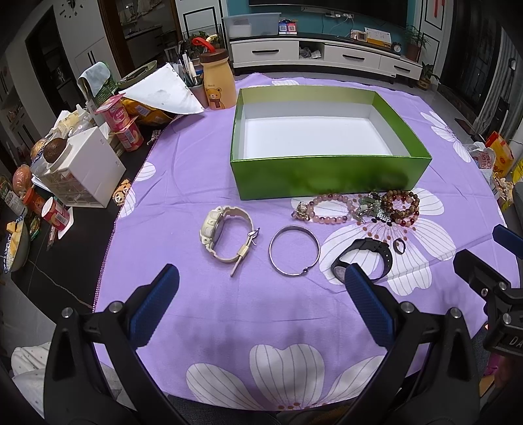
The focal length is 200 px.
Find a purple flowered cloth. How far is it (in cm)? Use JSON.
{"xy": [258, 338], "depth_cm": 17.5}
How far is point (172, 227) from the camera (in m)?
0.255
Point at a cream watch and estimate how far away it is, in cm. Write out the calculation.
Location: (213, 225)
Endpoints: (209, 211), (247, 253)
Apparent size = sqrt((247 - 209)**2 + (253 - 211)**2) = 57 px
Physical size ~ 6.1 cm
Distance = focal length * physical size / apparent size = 200 * 6.1 / 57 = 21.4 cm
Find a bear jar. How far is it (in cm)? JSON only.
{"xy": [218, 78], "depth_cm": 35.7}
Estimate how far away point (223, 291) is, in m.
0.206
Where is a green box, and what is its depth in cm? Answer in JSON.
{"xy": [302, 141], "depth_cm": 33.0}
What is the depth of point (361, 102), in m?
0.335
